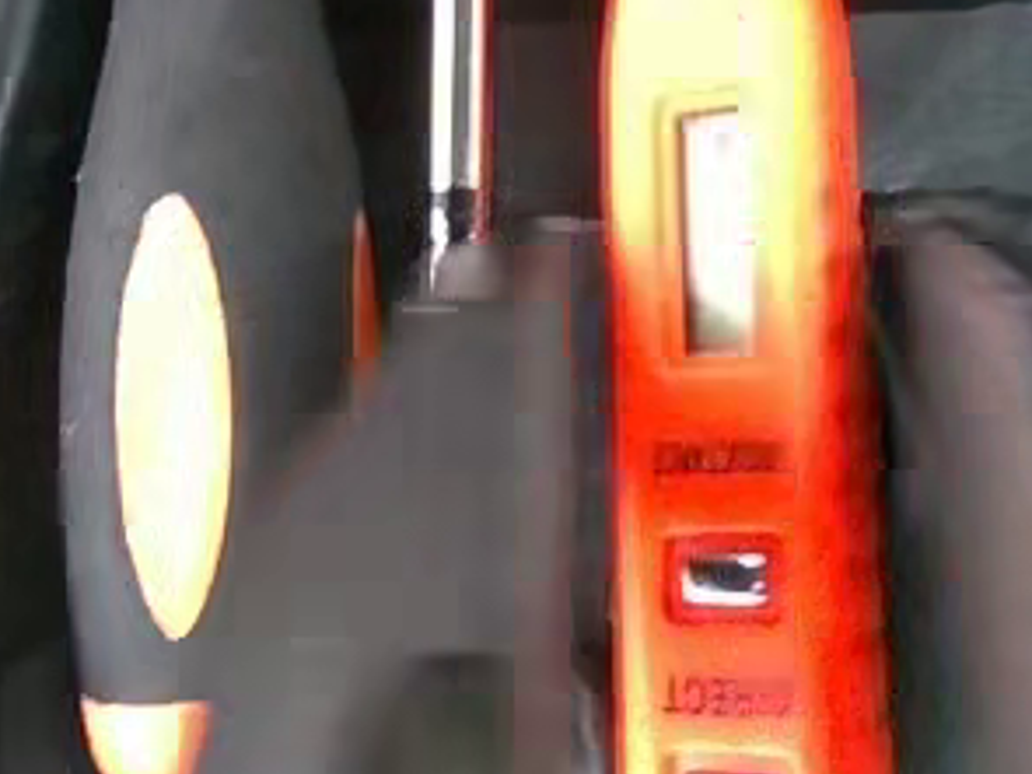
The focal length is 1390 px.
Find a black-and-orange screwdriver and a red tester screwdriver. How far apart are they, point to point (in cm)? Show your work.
Black-and-orange screwdriver: at (187, 229), depth ≈ 9.8 cm
Red tester screwdriver: at (729, 229), depth ≈ 9.2 cm
Difference in the image plane ≈ 3.8 cm
Depth difference = 9.8 - 9.2 = 0.6 cm
Straight-line distance = √(difference in the image plane² + depth difference²) = √(3.8² + 0.6²) = 3.8 cm
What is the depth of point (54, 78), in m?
0.107
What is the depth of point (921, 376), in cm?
8.8
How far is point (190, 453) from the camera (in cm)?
9.5
